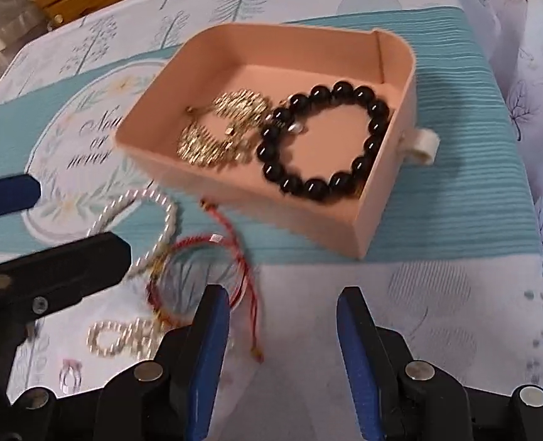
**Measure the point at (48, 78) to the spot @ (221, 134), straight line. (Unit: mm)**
about 334 millimetres

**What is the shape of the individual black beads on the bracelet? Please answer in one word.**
Round

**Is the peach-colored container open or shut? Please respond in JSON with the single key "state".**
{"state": "open"}

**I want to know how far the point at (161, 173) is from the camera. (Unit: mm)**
about 243 millimetres

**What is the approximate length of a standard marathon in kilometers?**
About 42 kilometers

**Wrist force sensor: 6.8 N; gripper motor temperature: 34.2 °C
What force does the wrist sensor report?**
The wrist sensor reports a force of 6.8 N.

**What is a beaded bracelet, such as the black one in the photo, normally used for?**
It is normally worn around the wrist as an ornament.

